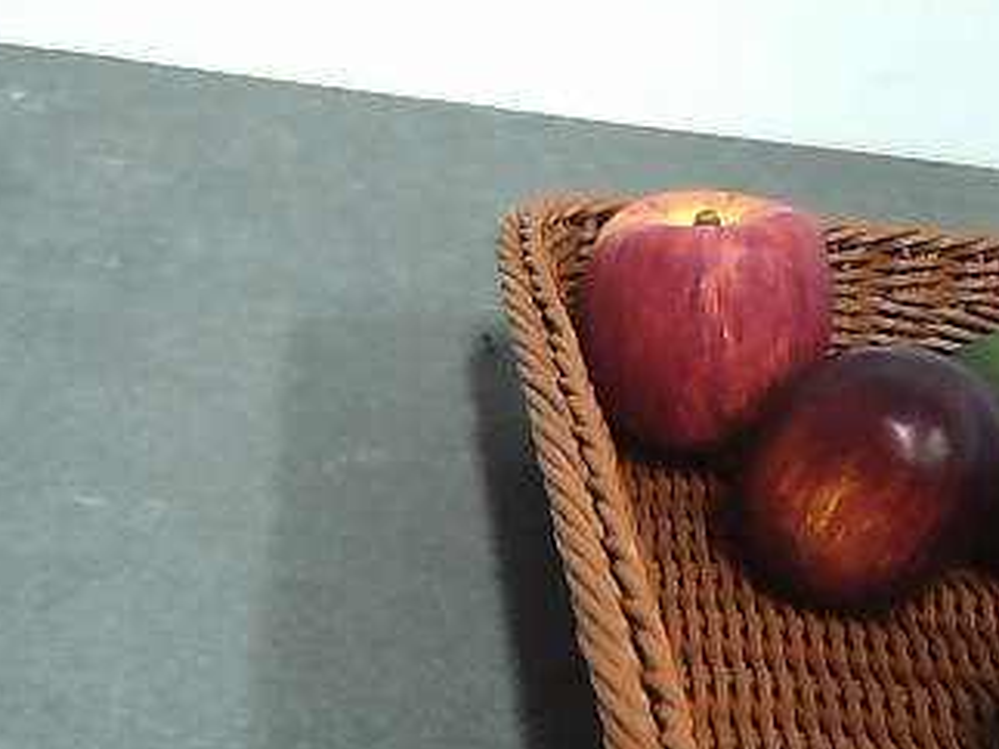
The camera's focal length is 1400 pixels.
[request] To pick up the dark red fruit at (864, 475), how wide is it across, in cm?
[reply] 5.6 cm or so.
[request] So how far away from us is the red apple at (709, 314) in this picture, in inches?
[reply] Roughly 14.4 in from the viewpoint.
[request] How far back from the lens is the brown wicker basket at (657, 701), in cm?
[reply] 23.4 cm from the camera.
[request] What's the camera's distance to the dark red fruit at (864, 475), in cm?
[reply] It's 32.2 cm away.
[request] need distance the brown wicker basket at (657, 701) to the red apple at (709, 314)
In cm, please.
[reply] approx 16.0 cm
